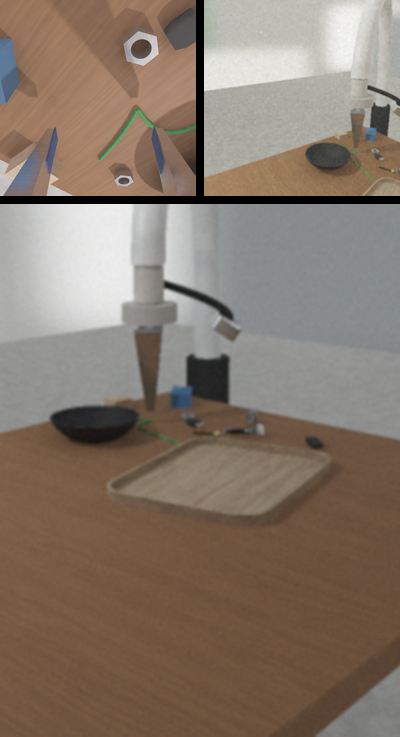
Q1. The spot at pixel <157, 178> closer than the nut near <144, 54>?
A. No
B. Yes
A1. A. No

Q2. The spot at pixel <121, 176> closer than the plug near <191, 26>?
A. Yes
B. No
A2. B. No

Q3. The spot at pixel <26, 141> closer than the spot at pixel <119, 62>?
A. No
B. Yes
A3. A. No

Q4. The spot at pixel <165, 104> closer than the spot at pixel <193, 26>?
A. Yes
B. No
A4. B. No

